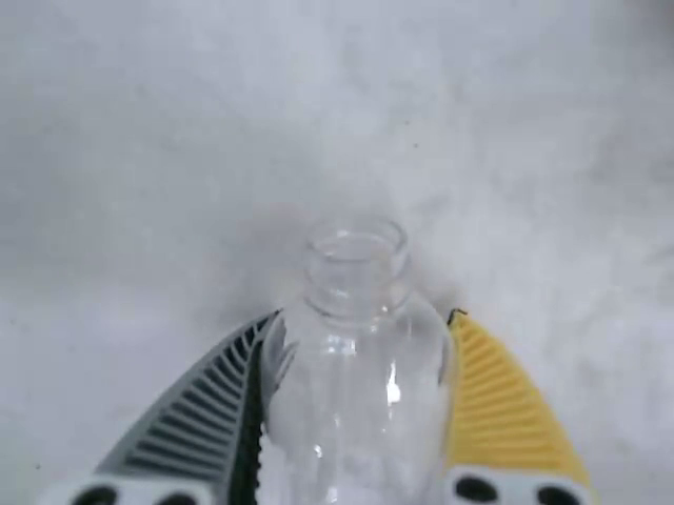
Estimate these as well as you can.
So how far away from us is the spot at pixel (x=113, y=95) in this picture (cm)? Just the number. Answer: 10.9
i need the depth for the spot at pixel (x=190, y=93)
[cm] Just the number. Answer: 10.9
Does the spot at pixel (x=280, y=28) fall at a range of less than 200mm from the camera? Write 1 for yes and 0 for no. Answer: 1
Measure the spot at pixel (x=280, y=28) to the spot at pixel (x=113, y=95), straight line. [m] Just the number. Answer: 0.042
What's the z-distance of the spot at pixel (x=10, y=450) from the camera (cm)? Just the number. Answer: 15.8
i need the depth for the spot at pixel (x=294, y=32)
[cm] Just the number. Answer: 10.3
